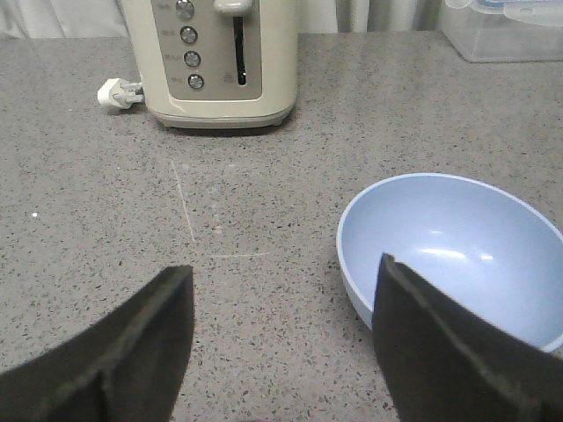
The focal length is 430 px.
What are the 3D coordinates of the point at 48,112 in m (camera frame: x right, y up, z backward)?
(-0.246, 0.083, -0.458)

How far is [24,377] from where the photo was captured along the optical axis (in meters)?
0.065

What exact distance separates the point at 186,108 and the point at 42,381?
0.351 meters

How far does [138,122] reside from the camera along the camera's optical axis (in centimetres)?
44.3

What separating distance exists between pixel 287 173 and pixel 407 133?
13.5 centimetres

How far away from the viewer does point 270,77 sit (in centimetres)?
38.1

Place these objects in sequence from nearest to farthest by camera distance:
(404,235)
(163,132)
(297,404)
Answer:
(297,404)
(404,235)
(163,132)

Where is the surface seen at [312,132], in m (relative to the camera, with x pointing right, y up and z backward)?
(0.030, 0.059, -0.429)

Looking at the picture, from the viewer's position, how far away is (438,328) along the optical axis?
0.083 metres

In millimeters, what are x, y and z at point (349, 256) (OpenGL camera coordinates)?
(42, -40, -269)

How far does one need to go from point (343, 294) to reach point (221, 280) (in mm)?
84

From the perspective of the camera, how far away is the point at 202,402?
239mm

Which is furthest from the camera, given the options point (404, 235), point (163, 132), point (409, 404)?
point (163, 132)

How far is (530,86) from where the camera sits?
1.618 ft

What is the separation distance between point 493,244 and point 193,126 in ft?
0.895

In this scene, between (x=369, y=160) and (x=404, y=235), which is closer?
(x=404, y=235)

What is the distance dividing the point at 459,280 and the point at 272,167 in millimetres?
180

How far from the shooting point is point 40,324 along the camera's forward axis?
10.79 inches

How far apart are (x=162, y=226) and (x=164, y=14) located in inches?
6.48

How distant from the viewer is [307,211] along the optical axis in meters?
0.347

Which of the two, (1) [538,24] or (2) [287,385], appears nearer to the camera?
(2) [287,385]

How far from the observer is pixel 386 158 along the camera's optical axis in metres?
0.397
